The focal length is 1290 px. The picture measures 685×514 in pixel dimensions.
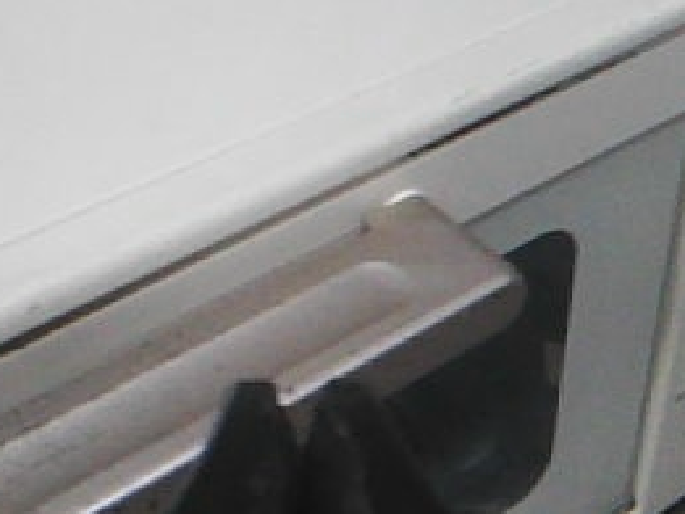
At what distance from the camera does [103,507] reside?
0.579 ft

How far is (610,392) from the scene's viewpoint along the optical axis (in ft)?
1.04

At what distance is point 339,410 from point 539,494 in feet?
0.75

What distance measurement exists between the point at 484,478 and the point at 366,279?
0.356 feet

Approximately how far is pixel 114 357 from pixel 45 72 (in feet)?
0.20

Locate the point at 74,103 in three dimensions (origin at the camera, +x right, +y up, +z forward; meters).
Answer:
(-0.047, 0.027, 0.222)

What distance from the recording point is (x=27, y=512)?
0.18m

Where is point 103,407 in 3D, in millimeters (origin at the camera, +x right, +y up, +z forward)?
(-34, -21, 189)

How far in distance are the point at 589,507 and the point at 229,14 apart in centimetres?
17.1

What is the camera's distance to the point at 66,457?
0.18m

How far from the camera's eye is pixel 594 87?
0.788 feet

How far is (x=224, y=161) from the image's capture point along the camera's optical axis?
20.7 cm

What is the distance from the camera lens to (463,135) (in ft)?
0.74

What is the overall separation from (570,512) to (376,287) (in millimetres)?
156

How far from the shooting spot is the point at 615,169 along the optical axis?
262 millimetres

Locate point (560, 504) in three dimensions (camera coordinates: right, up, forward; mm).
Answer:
(54, -61, 334)

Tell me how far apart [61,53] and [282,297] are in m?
0.07

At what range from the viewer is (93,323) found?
0.639 feet
